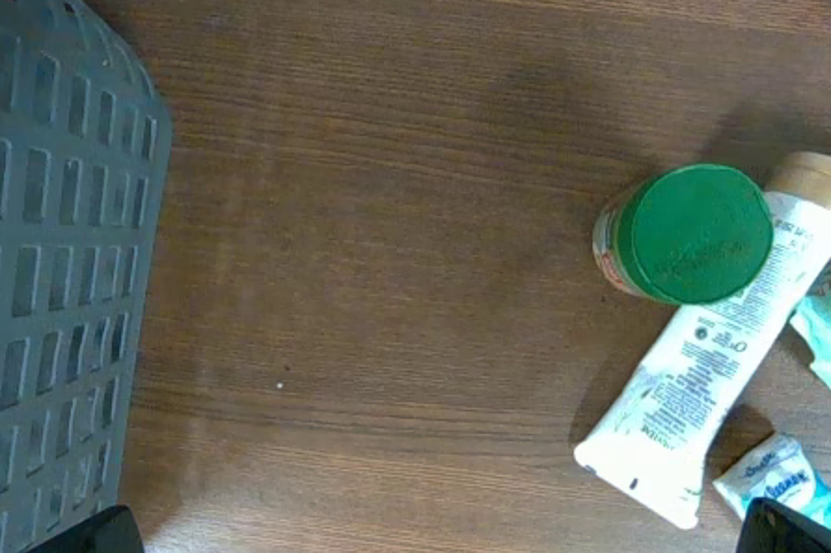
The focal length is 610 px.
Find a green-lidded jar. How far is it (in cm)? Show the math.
Location: (681, 239)
Endpoints: (656, 178), (715, 301)
Size in pixels = sqrt((715 - 656)**2 + (301 - 178)**2) = 136 px
Real size ~ 6.3 cm
Depth = focal length * real size / size in pixels = 610 * 6.3 / 136 = 28.3 cm
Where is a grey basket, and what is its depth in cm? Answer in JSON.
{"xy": [10, 118], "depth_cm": 20.2}
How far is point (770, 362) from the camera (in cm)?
36.6
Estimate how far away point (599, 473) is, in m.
0.363
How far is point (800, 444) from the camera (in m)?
0.348
